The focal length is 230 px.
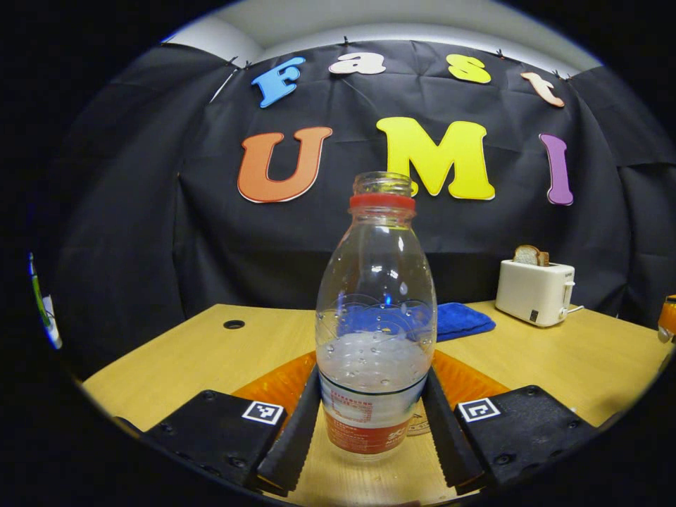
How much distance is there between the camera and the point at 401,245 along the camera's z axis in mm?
91

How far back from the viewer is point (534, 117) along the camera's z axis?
1.265ft

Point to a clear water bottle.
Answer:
(375, 317)

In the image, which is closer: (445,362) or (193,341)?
(445,362)

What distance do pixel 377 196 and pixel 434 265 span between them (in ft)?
1.66

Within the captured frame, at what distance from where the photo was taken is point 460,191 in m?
0.51

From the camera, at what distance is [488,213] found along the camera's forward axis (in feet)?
1.64

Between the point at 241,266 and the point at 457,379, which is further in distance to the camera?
the point at 241,266

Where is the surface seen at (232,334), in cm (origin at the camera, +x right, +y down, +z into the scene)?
(-22.8, 18.6, 40.1)

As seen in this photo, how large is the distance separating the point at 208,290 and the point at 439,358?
695 millimetres

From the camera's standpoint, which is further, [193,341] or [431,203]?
[431,203]

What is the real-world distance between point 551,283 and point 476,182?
36.5 cm

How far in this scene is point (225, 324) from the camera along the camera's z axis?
44.4 cm

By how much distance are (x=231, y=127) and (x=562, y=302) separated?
112.8 centimetres

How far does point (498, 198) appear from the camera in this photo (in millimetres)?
489

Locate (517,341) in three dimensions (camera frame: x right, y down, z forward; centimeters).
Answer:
(33.7, 19.6, 29.3)

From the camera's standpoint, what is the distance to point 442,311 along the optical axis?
44.9 cm

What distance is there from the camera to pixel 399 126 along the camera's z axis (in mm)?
531
